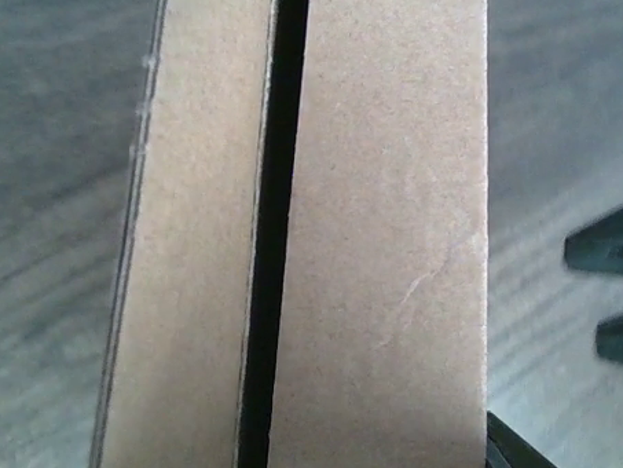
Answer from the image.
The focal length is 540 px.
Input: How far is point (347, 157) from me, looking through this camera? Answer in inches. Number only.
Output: 2.7
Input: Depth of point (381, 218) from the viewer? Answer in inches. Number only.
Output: 2.7
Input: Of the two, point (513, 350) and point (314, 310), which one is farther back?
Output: point (513, 350)
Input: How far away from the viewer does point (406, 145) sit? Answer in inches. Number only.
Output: 2.7
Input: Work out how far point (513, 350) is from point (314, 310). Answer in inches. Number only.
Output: 8.5
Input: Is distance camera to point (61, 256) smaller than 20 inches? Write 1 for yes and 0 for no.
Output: 1
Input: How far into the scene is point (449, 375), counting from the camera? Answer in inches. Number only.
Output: 2.6
